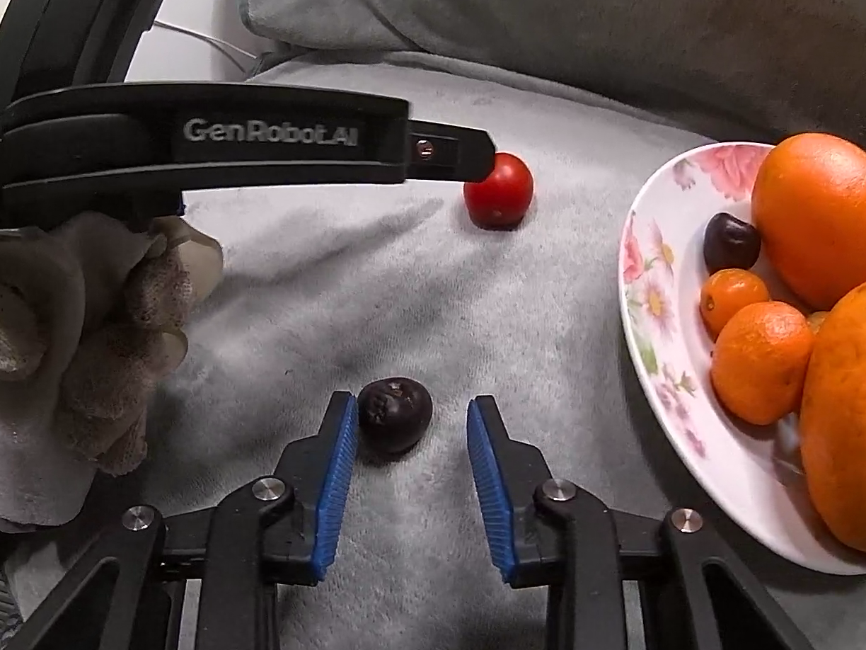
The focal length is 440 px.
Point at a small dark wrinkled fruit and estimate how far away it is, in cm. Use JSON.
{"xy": [393, 412], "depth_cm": 12.1}
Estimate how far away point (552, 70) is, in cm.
25.2
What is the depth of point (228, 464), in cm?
13.6
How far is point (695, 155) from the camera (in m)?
0.142
